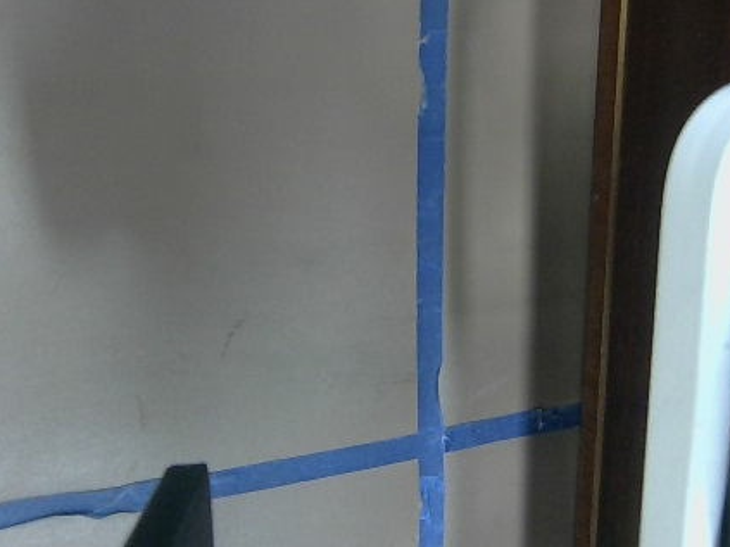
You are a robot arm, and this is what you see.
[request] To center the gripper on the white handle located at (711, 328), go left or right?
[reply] Right, I think.
